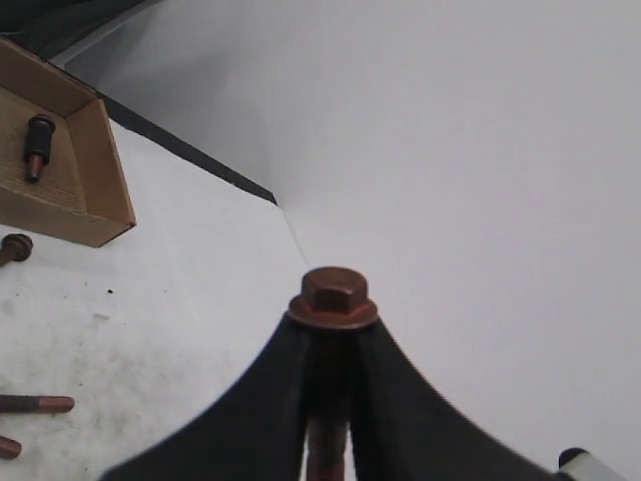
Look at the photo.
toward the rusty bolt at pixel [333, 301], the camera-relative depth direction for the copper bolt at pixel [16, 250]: closer
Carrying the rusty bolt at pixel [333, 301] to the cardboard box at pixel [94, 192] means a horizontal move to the left in the frame.
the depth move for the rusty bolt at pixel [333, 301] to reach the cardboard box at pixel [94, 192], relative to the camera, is farther
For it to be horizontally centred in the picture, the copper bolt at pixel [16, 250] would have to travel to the right.
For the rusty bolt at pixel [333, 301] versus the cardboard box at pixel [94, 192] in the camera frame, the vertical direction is down.
